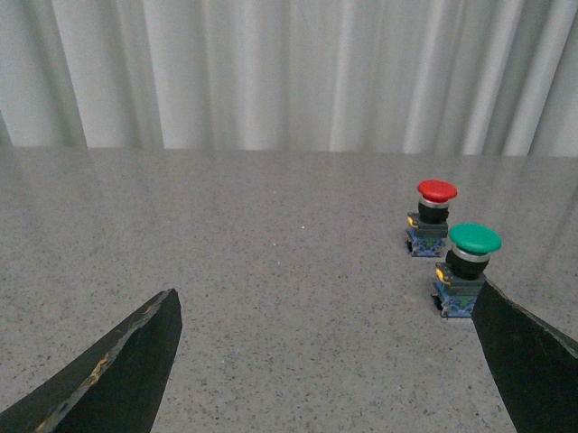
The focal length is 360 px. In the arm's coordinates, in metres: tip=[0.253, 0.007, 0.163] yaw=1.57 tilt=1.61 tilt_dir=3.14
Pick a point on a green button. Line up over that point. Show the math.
Green button: at (472, 238)
Going straight down, the gripper lands: below the picture
Offset right in the picture ≈ 0.136 m
Offset up in the picture ≈ 0.160 m
Picture right, in the arm's axes = (cos(yaw), sin(yaw)) = (cos(1.57), sin(1.57)) = (0.001, 1.000)
Picture up, in the arm's axes = (-sin(yaw), cos(yaw)) = (-1.000, 0.001)
Move = offset right × picture right + offset up × picture up = 0.136 × (0.001, 1.000) + 0.160 × (-1.000, 0.001) = (-0.160, 0.136) m
Goal = tip + move = (0.253, 0.007) + (-0.160, 0.136) = (0.093, 0.143) m
Distance to move = √((-0.160)² + 0.136²) = 0.210 m
Already lined up (within 0.02 m)? 0.210 ≥ 0.02, so no
